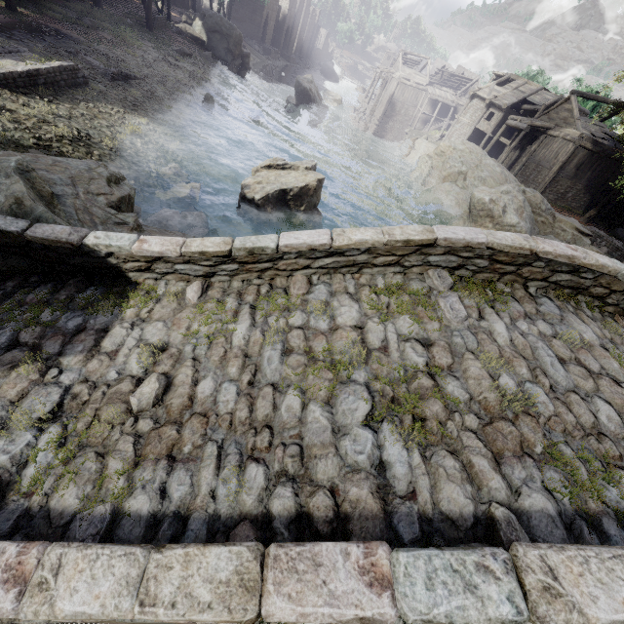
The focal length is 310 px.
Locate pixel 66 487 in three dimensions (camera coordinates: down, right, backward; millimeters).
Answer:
(1570, -2187, -2783)

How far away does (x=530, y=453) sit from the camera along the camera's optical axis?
286 centimetres

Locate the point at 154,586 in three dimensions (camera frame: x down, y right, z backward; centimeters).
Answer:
(160, -92, -182)

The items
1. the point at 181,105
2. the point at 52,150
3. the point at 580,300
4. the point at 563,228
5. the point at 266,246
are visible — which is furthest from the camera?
the point at 563,228

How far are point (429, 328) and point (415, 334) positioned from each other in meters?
0.23

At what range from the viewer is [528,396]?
132 inches

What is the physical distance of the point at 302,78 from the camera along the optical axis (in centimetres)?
3441

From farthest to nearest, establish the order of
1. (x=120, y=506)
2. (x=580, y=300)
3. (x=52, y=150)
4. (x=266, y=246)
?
(x=52, y=150), (x=580, y=300), (x=266, y=246), (x=120, y=506)

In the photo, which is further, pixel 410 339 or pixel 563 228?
pixel 563 228

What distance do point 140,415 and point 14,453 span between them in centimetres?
112

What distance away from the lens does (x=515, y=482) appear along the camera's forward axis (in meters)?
2.68

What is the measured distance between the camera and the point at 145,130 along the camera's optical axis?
1259cm

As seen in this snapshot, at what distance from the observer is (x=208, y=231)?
9.70 metres

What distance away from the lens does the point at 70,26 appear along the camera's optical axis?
15773 millimetres

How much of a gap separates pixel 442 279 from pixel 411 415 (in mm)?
2236

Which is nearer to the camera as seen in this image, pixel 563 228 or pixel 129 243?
pixel 129 243

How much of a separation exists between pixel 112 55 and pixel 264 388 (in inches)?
836

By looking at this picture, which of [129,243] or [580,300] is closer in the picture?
[129,243]

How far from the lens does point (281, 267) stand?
4688 mm

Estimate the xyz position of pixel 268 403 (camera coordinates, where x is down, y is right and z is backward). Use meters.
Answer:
(0.97, -0.46, -3.32)

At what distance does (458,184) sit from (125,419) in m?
28.6

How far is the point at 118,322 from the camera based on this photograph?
4.26 meters

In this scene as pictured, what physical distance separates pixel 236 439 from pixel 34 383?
2480mm
